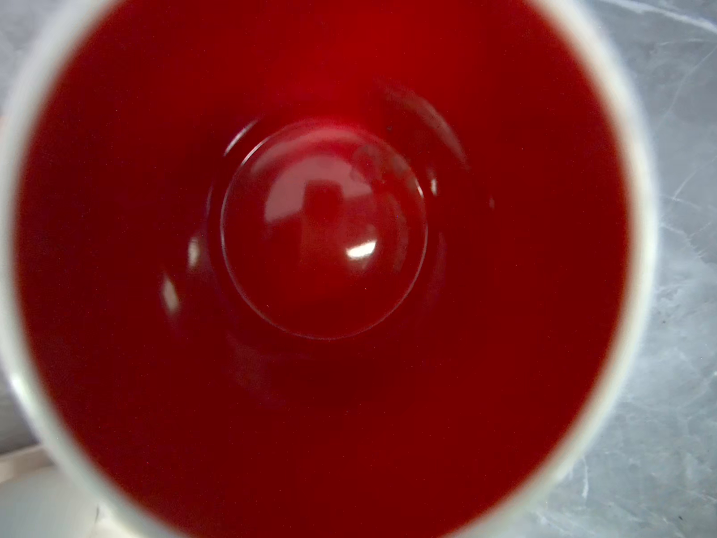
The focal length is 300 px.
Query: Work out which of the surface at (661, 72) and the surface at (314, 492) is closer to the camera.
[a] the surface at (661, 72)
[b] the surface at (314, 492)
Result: [b] the surface at (314, 492)
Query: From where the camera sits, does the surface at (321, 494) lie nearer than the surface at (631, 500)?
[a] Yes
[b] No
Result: [a] Yes
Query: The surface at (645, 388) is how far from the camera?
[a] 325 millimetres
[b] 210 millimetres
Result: [b] 210 millimetres
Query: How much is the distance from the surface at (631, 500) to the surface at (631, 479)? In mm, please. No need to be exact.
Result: 13 millimetres
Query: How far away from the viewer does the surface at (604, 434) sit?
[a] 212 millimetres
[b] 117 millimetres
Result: [a] 212 millimetres
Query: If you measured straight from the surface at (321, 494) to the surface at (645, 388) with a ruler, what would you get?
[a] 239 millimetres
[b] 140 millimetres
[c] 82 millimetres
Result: [a] 239 millimetres
